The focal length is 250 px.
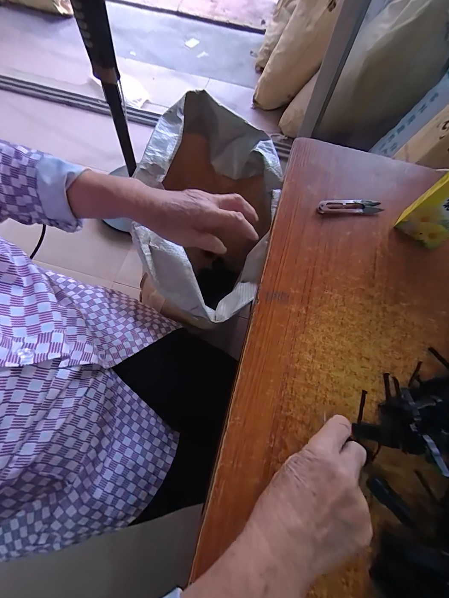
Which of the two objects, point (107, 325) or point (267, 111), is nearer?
point (107, 325)

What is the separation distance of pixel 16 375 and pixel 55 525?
0.725 ft

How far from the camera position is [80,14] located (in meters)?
0.525

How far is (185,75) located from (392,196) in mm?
1448

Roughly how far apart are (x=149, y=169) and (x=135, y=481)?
0.470m

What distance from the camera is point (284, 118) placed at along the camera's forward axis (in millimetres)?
1202

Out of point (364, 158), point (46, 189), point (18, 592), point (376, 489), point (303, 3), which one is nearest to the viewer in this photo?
point (376, 489)

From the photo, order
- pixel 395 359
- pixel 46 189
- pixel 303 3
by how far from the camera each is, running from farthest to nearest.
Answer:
1. pixel 303 3
2. pixel 395 359
3. pixel 46 189

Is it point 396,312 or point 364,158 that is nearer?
point 396,312

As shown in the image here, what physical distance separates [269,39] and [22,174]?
5.684 ft

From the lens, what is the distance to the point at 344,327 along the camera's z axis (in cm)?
32.8

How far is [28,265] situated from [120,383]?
0.633ft

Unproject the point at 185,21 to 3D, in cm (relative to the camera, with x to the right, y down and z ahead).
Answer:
(-24.0, -170.7, 152.2)

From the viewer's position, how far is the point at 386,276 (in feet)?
1.159

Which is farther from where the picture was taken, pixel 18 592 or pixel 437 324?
pixel 18 592

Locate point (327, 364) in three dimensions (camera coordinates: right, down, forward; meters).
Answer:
(0.129, 0.083, 0.312)

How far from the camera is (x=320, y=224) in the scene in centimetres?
37.9

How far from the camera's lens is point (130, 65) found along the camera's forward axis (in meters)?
1.317

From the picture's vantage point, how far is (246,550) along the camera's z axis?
0.183 meters

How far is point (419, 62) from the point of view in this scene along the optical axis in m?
0.828

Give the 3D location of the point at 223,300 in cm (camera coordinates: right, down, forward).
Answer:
(-0.1, 0.3, 43.0)

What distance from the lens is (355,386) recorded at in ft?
0.998

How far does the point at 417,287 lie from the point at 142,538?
94.4 cm
